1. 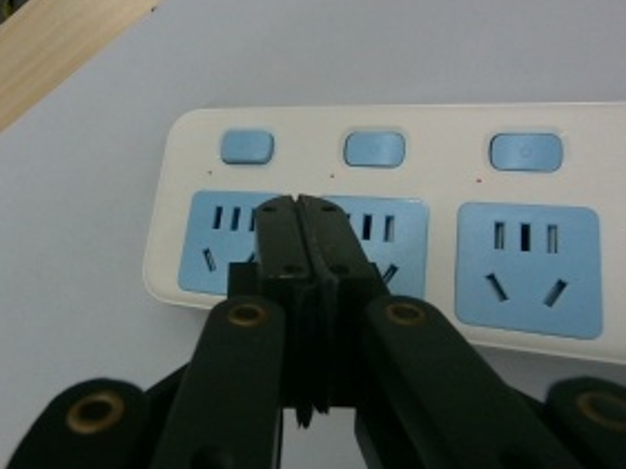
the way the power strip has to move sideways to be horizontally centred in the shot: left.
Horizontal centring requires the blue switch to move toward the left.
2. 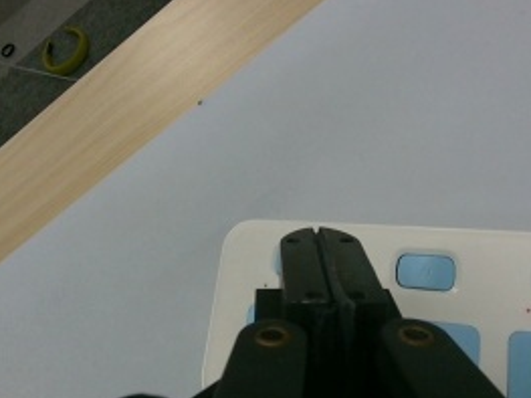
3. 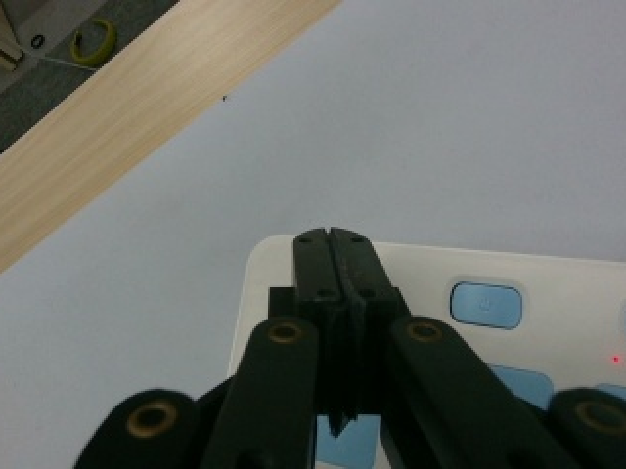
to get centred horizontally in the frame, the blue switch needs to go left.
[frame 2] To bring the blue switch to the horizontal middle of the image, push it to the left.
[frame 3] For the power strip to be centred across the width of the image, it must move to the left.
